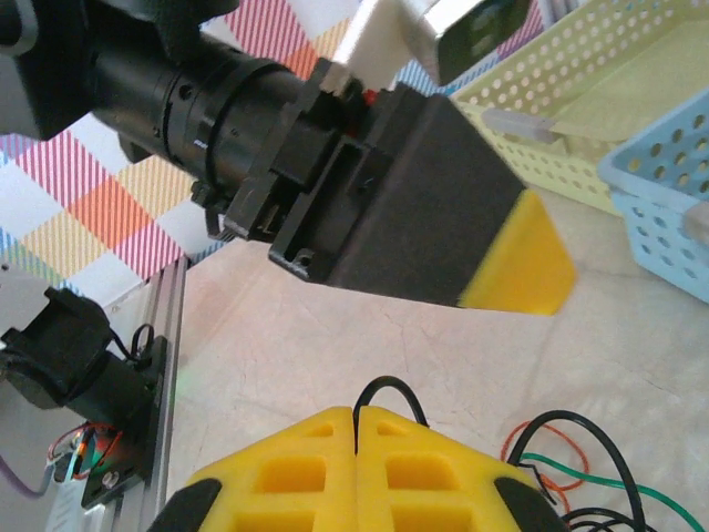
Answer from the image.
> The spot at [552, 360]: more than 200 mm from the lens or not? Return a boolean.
True
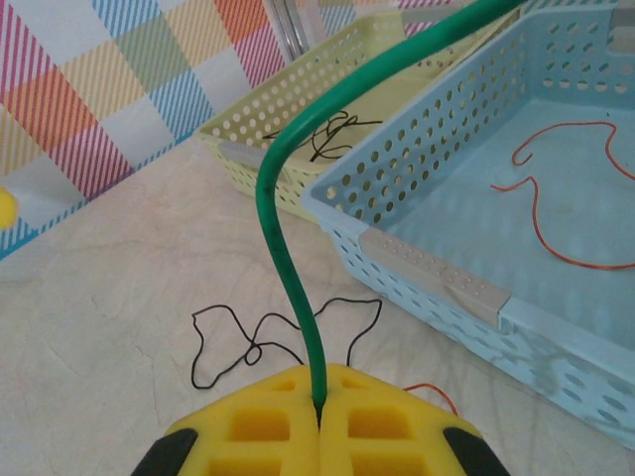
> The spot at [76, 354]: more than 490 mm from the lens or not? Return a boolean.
False
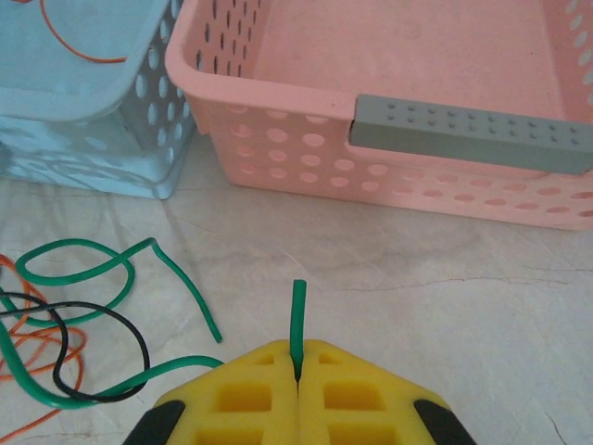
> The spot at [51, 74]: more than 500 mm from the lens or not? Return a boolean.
False
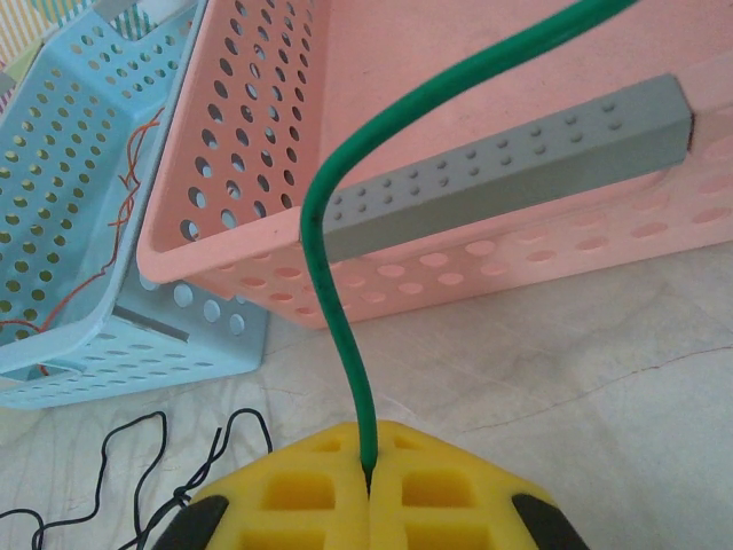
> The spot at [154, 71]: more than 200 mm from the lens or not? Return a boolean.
True
